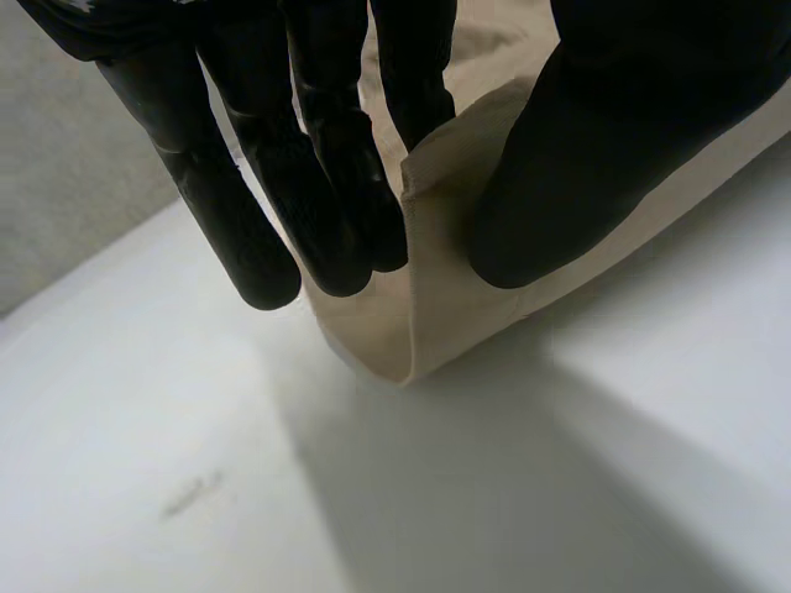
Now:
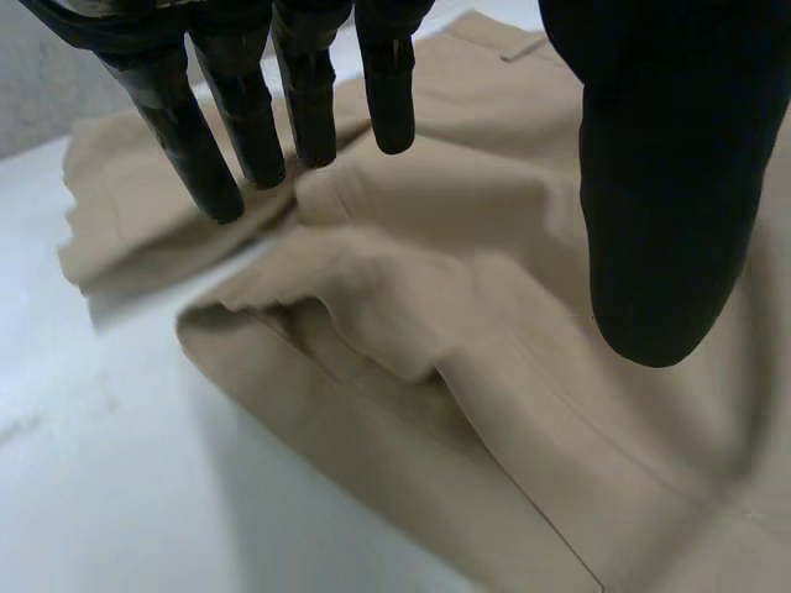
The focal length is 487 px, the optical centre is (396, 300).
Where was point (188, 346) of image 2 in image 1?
[378, 370]
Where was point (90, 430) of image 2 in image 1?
[283, 487]
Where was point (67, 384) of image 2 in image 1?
[244, 431]
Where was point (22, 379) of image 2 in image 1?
[196, 429]
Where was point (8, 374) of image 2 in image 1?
[181, 424]
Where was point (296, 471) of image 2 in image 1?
[601, 538]
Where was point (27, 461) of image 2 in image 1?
[219, 530]
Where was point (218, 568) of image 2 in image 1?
out of view
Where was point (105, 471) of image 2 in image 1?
[314, 543]
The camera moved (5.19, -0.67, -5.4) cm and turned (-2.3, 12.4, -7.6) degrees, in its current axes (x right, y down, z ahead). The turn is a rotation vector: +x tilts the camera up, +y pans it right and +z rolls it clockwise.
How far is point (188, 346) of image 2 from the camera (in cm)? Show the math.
Match in image 1: (378, 370)
Lens distortion: small
Without the rotation = (378, 370) rotated by (2.3, -12.4, 7.6) degrees = (262, 342)
Parallax in x = 262 − 188 = 74 px
Pixels from centre = 262 − 396 = -134 px
Depth = (focal length × move right − pixels from centre × move ahead) ÷ parallax = (487 × 5.19 − (-134) × (-5.4)) ÷ 74 = (2527.53 − 723.6) ÷ 74 = 1803.93 ÷ 74 = 24.4 cm
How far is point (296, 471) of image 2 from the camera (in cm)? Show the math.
Match in image 1: (601, 538)
Lens distortion: small
Without the rotation = (601, 538) rotated by (2.3, -12.4, 7.6) degrees = (455, 518)
Parallax in x = 455 − 296 = 159 px
Pixels from centre = 455 − 396 = 59 px
Depth = (focal length × move right − pixels from centre × move ahead) ÷ parallax = (487 × 5.19 − 59 × (-5.4)) ÷ 159 = (2527.53 − (-318.6)) ÷ 159 = 2846.13 ÷ 159 = 17.9 cm
